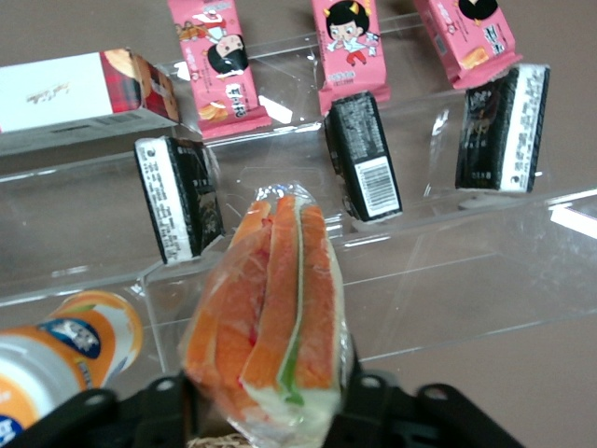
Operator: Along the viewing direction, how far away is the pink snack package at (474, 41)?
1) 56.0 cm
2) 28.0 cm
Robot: 2) 28.0 cm
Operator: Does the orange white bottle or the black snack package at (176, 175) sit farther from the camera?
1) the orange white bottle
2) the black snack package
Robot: 2) the black snack package
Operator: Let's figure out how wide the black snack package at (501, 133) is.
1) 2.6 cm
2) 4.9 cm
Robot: 2) 4.9 cm
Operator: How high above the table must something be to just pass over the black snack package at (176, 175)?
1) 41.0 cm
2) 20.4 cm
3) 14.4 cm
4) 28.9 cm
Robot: 3) 14.4 cm
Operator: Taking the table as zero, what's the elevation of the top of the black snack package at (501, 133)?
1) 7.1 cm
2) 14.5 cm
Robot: 2) 14.5 cm
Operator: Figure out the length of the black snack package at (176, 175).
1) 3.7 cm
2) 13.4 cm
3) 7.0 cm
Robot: 3) 7.0 cm
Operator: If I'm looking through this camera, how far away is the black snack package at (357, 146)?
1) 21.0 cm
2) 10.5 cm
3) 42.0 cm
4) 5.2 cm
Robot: 1) 21.0 cm
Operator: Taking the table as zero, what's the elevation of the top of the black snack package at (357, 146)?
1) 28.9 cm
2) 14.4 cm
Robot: 2) 14.4 cm
